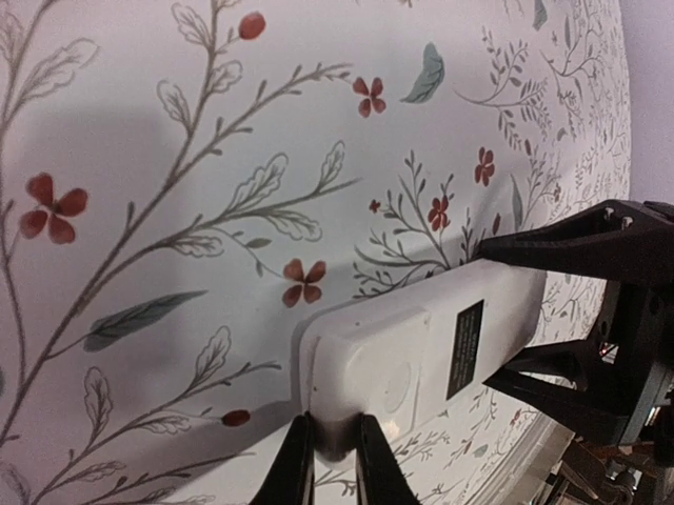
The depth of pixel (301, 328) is 9.6 centimeters.
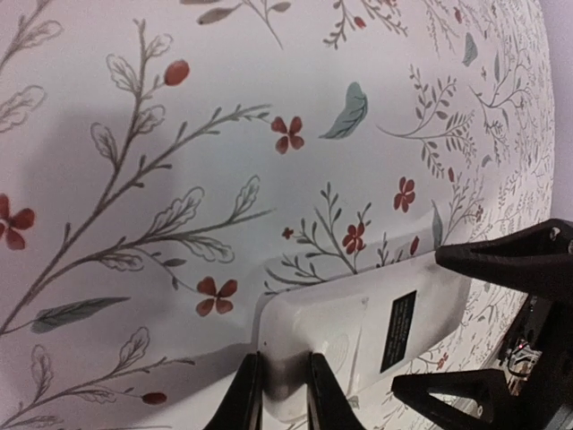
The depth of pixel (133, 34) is 6.3 centimeters.
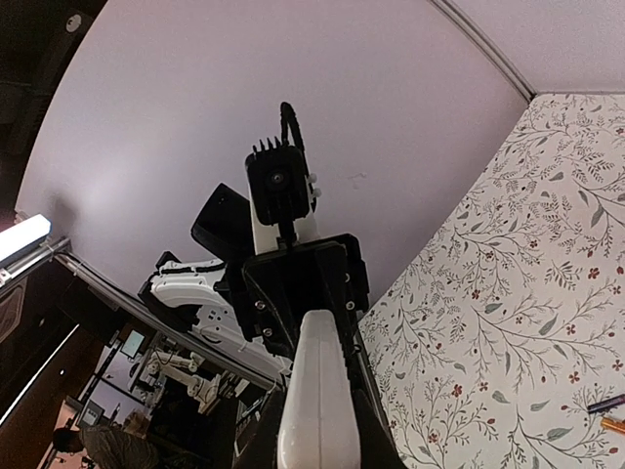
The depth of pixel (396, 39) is 62.7 centimeters.
